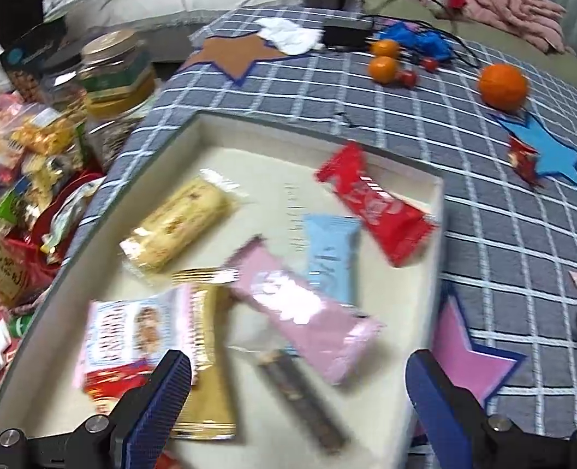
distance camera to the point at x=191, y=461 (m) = 0.139
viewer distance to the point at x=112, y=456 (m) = 0.058
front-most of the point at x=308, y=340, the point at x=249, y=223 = point at x=308, y=340
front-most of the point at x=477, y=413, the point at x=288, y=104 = point at x=477, y=413
